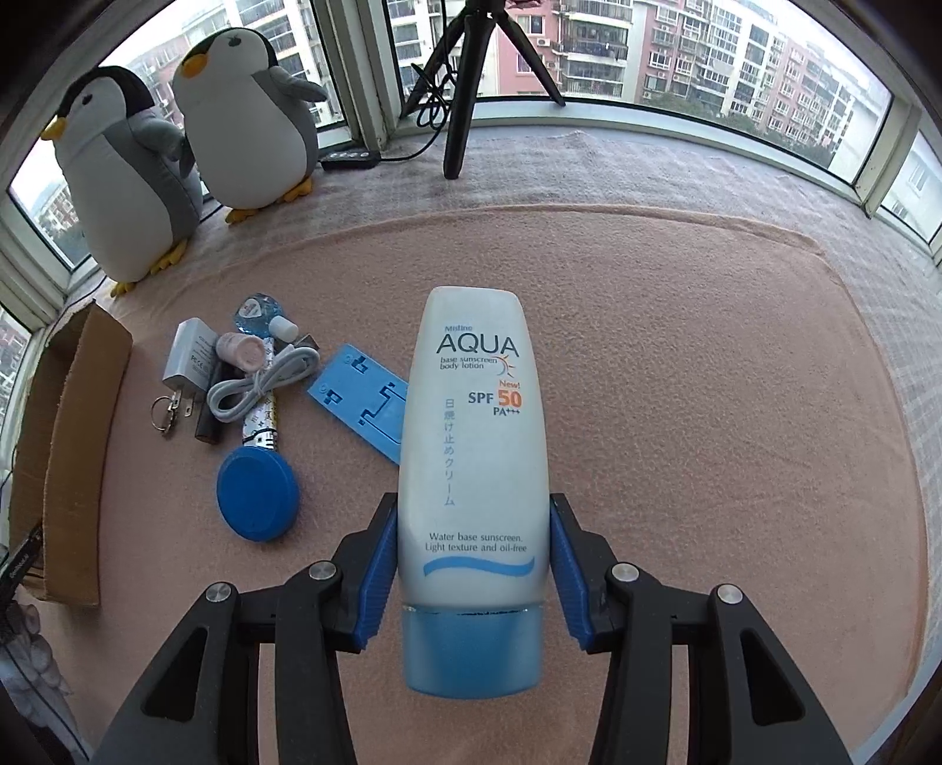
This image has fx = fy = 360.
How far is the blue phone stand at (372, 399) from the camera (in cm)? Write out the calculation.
Real span ~ 3.6 cm
Opposite edges: (350, 428), (393, 374)
Span in the image = sqrt((393 - 350)**2 + (428 - 374)**2) = 69 px
Depth = focal length * real span / span in the image = 360 * 3.6 / 69 = 18.8 cm
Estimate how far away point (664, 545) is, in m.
0.150
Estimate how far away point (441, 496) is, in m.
0.101
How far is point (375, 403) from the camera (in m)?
0.183
